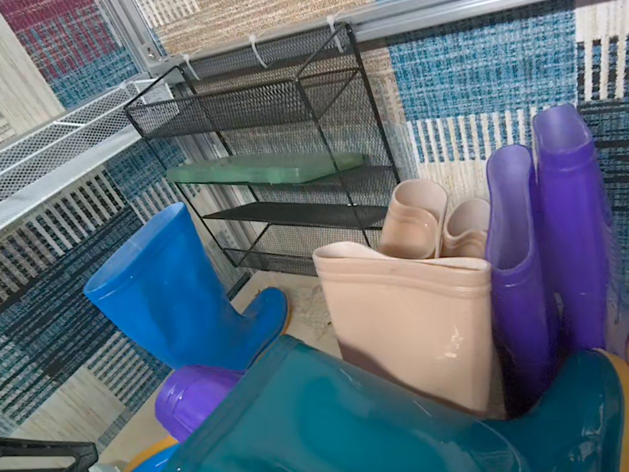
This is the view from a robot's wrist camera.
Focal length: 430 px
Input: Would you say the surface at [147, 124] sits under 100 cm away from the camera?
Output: Yes
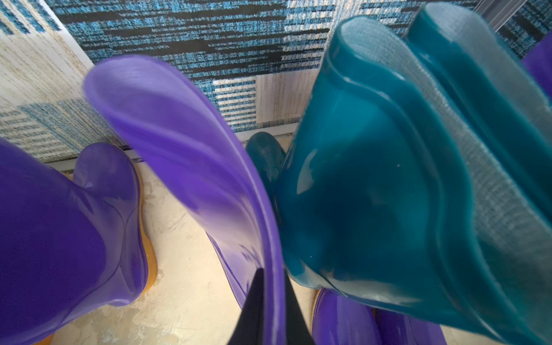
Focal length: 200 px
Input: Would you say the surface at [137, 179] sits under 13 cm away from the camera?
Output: No
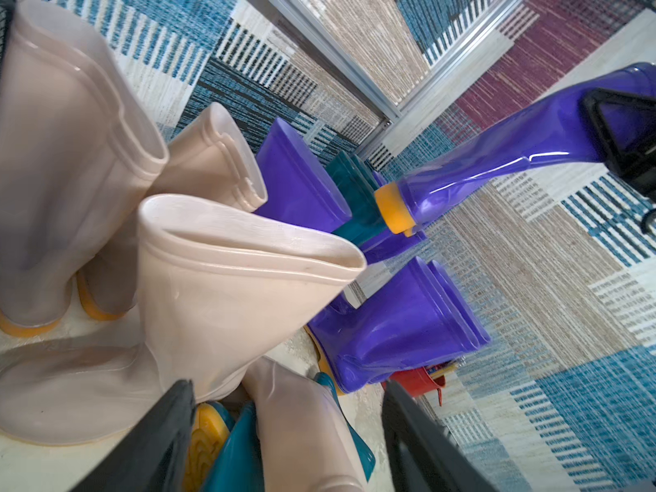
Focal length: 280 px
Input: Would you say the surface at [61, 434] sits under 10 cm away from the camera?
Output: No
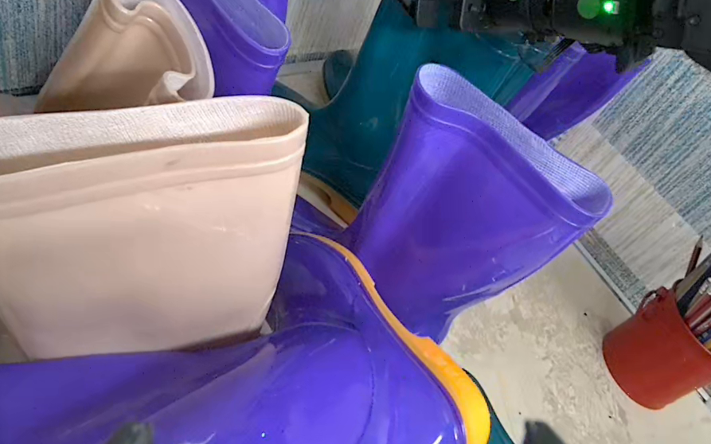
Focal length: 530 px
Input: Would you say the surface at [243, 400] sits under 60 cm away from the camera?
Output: Yes
